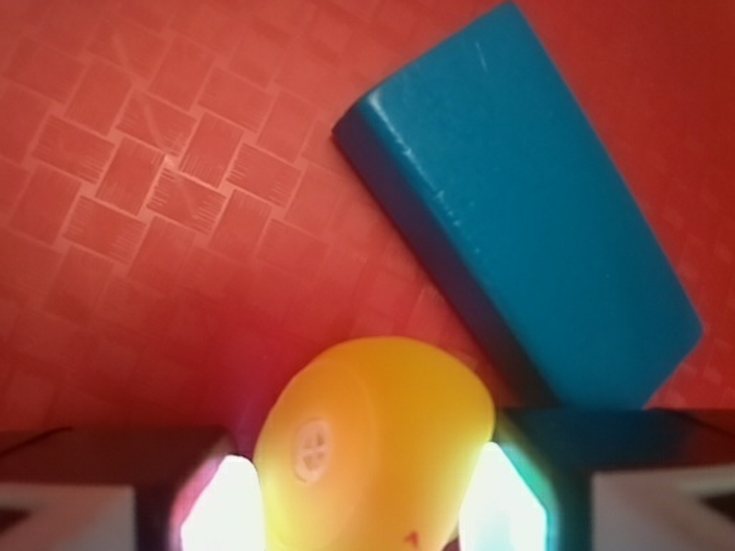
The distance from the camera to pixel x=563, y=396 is 6.7 centimeters.
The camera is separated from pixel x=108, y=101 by 6.1 centimeters.
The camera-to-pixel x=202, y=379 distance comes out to 6.4 centimeters.
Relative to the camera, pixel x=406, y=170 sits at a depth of 6.1 centimeters.
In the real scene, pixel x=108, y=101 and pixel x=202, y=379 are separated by 4.1 centimeters, point to point.
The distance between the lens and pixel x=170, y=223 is 6.3 centimeters.
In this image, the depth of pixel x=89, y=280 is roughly 6.0 centimeters.
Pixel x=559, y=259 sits 6.6 centimeters from the camera.
